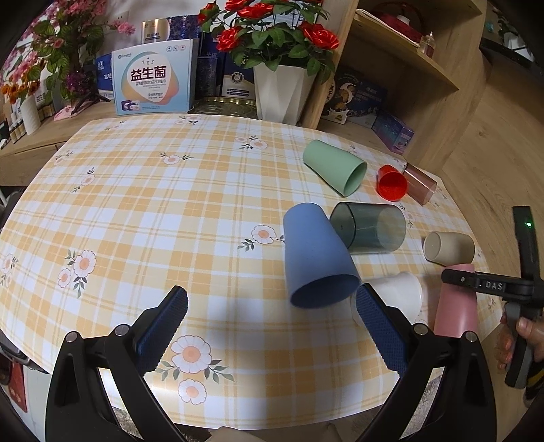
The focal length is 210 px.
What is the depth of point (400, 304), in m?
0.176
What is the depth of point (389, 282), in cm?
19.3
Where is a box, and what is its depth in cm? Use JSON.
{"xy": [155, 80], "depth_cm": 43.5}
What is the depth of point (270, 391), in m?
0.151
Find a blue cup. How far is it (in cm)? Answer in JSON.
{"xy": [316, 258], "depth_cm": 18.1}
